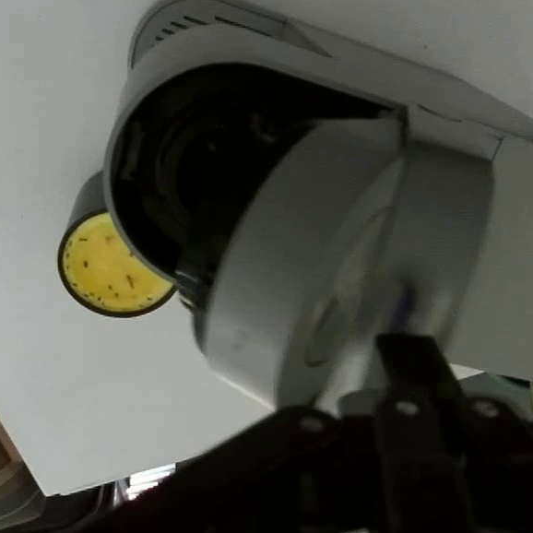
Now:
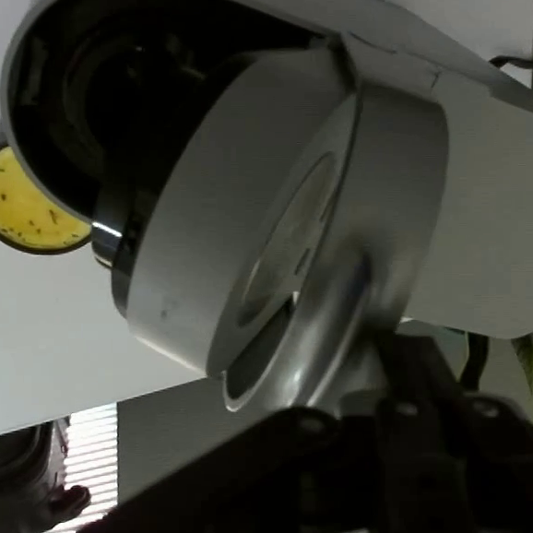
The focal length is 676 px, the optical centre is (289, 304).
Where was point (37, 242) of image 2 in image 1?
[115, 306]
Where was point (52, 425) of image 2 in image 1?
[114, 486]
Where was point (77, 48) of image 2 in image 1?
[170, 129]
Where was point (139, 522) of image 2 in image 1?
on the gripper
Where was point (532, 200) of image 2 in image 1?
out of view
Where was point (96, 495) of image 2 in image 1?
out of view
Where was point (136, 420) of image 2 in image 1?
hidden
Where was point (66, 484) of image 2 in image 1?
out of view
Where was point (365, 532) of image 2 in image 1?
on the gripper
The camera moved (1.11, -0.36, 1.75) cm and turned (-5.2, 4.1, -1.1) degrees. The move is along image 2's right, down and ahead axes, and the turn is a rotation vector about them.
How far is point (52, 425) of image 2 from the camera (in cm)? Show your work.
Match in image 1: (114, 486)
Lens distortion: small
Without the rotation = (114, 486) rotated by (5.2, -4.1, 1.1) degrees = (62, 421)
Disparity in x = 62 - 52 = 10 px
Pixels from centre = 62 - 289 = -227 px
Depth = (focal length * move right - pixels from centre * move ahead) / disparity = (676 * 1.11 - (-227) * 1.75) / 10 = (750.36 - (-397.25)) / 10 = 1147.61 / 10 = 114.8 cm
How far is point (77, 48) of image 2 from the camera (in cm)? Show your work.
Match in image 1: (170, 129)
Lens distortion: small
Without the rotation = (170, 129) rotated by (5.2, -4.1, 1.1) degrees = (119, 56)
Disparity in x = 119 - 77 = 42 px
Pixels from centre = 119 - 289 = -170 px
Depth = (focal length * move right - pixels from centre * move ahead) / disparity = (676 * 1.11 - (-170) * 1.75) / 42 = (750.36 - (-297.5)) / 42 = 1047.86 / 42 = 24.9 cm
